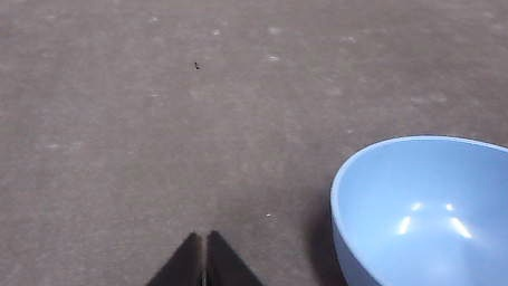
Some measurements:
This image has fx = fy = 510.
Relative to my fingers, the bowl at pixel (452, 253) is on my right.
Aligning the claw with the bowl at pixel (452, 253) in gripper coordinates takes 0.13 metres to the right and 0.09 metres down.
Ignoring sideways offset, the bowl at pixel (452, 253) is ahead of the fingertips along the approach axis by 0.13 metres.
